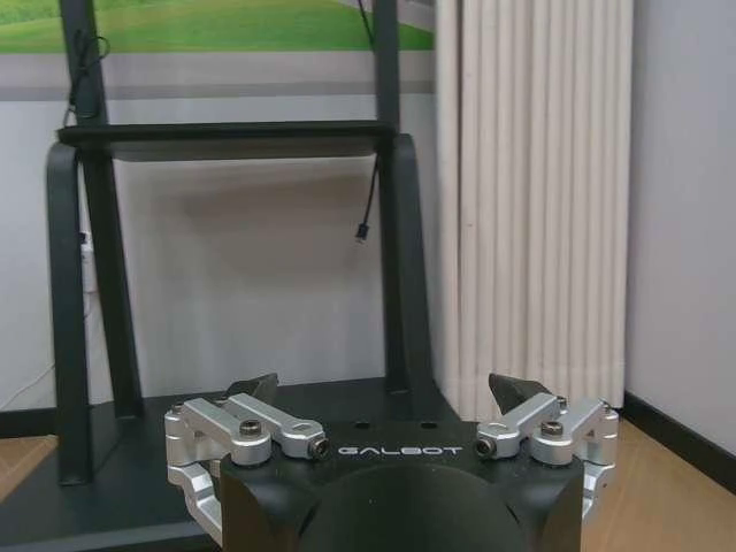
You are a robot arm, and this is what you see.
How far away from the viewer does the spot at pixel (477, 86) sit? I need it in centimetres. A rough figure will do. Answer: about 81cm
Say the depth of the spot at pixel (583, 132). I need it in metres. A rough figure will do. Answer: about 0.83m
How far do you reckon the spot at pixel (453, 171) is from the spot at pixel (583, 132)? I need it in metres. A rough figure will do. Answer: about 0.25m
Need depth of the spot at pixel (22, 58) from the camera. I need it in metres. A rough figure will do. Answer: about 0.86m
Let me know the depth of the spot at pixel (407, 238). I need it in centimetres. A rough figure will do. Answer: about 73cm
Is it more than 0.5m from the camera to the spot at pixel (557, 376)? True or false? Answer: true
